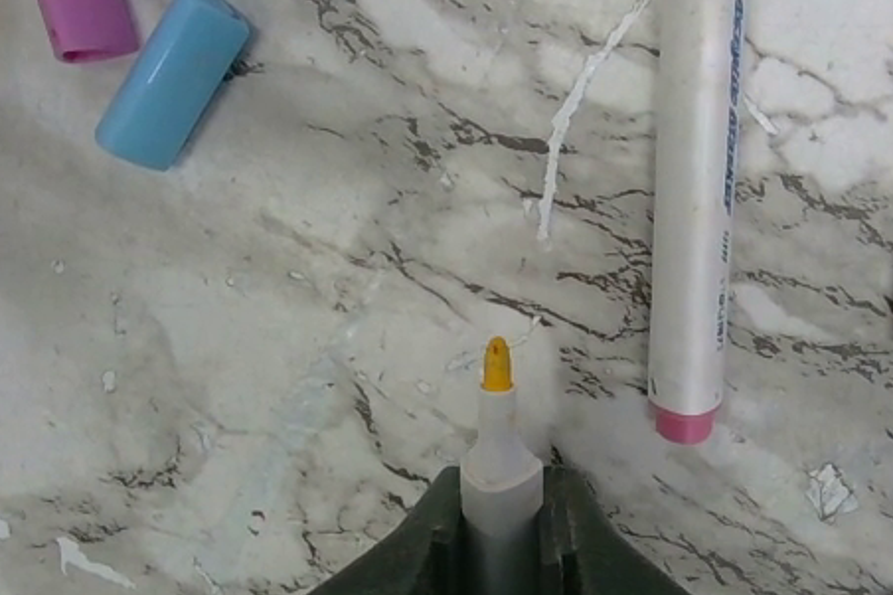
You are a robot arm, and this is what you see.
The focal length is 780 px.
[INFO] depth reading for the white pen barrel at 502,520: 11.3cm.
